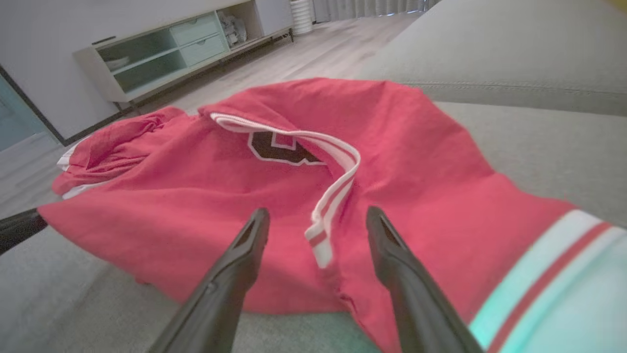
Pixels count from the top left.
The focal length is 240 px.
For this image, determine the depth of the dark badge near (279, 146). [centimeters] Estimated at 17 centimeters.
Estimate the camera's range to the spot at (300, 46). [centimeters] Around 256 centimeters.
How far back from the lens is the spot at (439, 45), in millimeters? About 473 millimeters from the camera.
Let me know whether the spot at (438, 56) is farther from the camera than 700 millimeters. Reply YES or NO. NO.
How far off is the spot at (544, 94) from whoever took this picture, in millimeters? Somewhere near 342 millimeters.
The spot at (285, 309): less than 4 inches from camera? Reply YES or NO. NO.
